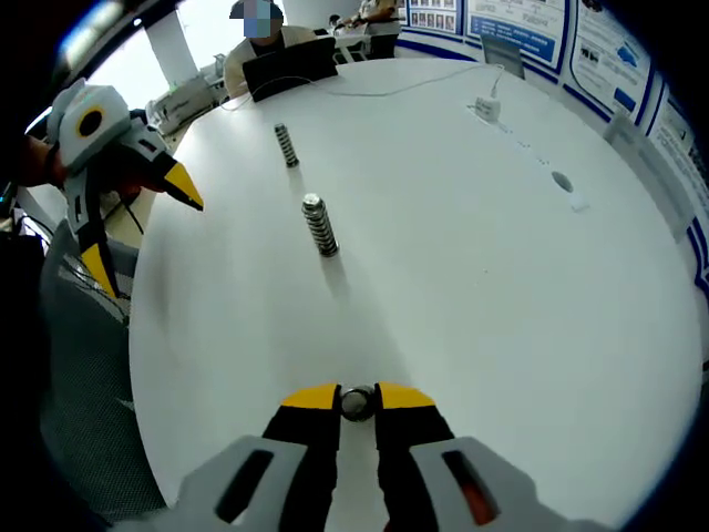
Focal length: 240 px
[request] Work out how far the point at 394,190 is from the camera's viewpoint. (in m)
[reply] around 0.214 m
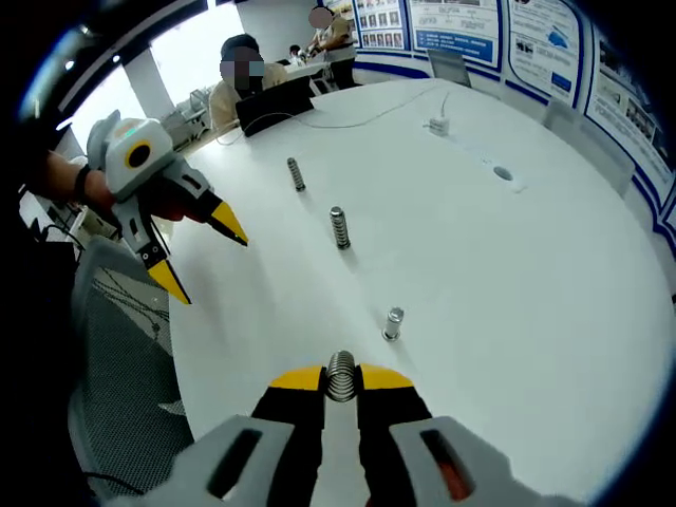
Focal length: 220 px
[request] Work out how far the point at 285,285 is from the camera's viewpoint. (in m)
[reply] around 0.246 m
